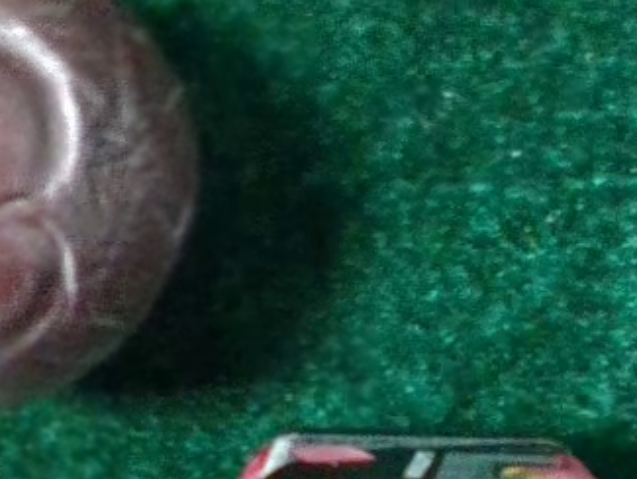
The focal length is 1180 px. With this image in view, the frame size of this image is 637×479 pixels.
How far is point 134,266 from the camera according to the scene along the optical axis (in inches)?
5.31

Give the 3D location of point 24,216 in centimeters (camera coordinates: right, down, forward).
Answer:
(-3.0, -0.2, 12.4)

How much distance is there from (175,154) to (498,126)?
0.055 m

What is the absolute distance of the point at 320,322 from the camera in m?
0.174

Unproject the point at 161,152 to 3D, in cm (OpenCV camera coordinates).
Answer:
(-1.8, -1.0, 13.6)

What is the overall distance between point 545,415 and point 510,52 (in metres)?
0.054

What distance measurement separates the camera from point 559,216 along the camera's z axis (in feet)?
0.567

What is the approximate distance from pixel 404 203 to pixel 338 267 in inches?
0.54

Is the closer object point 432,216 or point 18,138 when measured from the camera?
point 18,138

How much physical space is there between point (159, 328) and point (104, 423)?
0.053 feet

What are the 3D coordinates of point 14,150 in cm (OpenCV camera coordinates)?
(-3.1, -0.9, 12.4)

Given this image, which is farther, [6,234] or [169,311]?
[169,311]

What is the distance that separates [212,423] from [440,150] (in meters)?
0.053

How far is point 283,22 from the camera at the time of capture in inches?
6.79

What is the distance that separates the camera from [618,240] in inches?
6.80

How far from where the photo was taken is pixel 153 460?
176 mm

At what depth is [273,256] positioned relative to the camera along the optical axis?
0.174 m

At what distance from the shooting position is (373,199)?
0.569ft

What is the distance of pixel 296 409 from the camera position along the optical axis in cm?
17.5

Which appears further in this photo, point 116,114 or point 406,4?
point 406,4
